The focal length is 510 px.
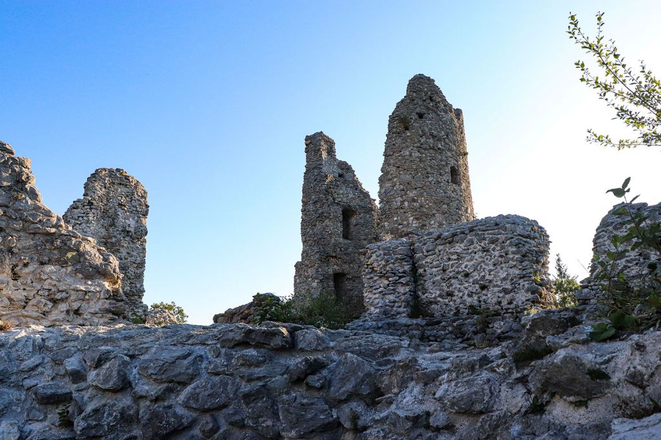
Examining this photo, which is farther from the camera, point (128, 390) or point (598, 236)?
point (598, 236)

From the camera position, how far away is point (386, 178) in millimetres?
13461

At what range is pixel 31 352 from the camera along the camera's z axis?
486 centimetres

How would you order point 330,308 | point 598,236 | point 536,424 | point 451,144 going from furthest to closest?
point 451,144 > point 330,308 > point 598,236 > point 536,424

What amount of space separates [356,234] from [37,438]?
14.9 metres

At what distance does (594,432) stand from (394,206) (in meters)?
10.6

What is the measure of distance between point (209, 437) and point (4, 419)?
1812mm

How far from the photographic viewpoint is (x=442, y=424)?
3273mm

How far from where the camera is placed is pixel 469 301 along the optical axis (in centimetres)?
900

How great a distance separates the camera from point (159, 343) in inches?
191

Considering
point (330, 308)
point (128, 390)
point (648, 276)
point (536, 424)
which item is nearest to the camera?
point (536, 424)

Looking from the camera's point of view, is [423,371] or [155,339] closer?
[423,371]

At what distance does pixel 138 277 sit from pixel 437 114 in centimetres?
1049

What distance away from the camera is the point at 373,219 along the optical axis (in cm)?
1919

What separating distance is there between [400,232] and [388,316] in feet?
12.2

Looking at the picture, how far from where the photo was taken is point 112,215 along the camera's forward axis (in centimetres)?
1634

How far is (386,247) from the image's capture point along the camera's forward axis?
10.0 m

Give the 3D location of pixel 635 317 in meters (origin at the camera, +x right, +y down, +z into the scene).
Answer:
(1.85, 0.59, 3.08)

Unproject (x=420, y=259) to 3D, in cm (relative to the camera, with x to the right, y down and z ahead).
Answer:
(175, 76, 984)

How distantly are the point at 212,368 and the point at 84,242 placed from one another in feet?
13.2

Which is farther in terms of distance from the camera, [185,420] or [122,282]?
[122,282]

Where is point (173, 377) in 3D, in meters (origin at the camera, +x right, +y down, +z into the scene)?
(-1.35, 1.36, 4.36)

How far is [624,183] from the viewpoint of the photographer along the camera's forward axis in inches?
131
